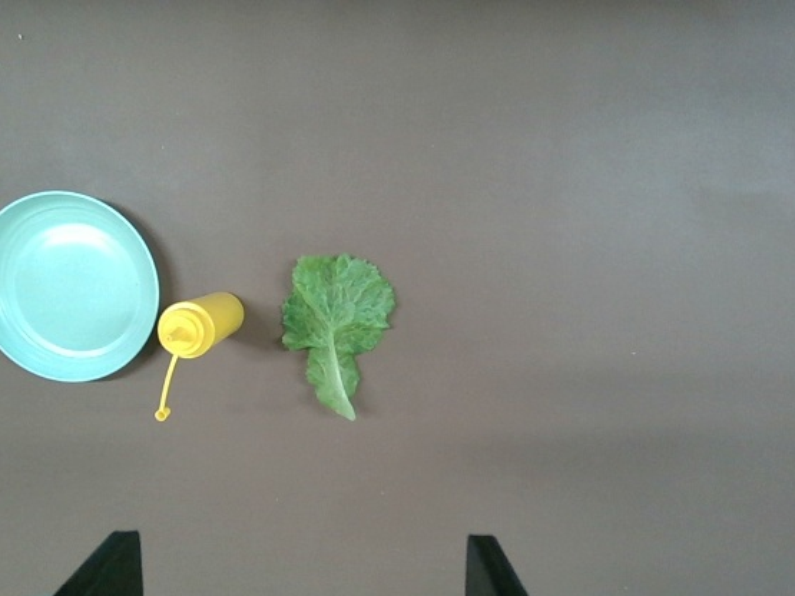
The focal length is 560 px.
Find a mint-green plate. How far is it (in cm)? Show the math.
Location: (63, 275)
Endpoints: (1, 349), (128, 223)
Size in pixels = √((128 - 1)² + (349 - 223)²) = 179 px
Real size ≈ 19.7 cm
Distance = focal length · real size / size in pixels = 560 · 19.7 / 179 = 61.6 cm
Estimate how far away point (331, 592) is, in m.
0.66
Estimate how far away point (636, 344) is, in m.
0.59
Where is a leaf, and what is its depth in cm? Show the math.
Location: (340, 301)
Endpoints: (310, 381), (356, 258)
Size in pixels = √((356 - 310)² + (381 - 258)²) = 131 px
Real size ≈ 13.8 cm
Distance = focal length · real size / size in pixels = 560 · 13.8 / 131 = 59.0 cm
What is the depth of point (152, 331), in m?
0.61
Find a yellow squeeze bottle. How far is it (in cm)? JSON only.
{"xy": [194, 325], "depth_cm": 44.8}
